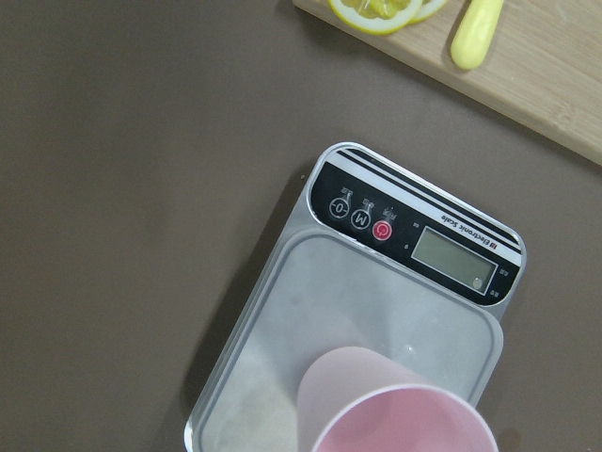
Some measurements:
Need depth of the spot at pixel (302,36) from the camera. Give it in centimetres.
26.7 centimetres.
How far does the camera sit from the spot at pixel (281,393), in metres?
0.237 metres.
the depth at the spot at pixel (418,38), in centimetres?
26.4 centimetres.
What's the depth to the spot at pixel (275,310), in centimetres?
23.4 centimetres.
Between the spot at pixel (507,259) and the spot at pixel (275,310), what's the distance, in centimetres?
15.3 centimetres.
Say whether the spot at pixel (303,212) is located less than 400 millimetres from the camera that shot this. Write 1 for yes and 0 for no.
1
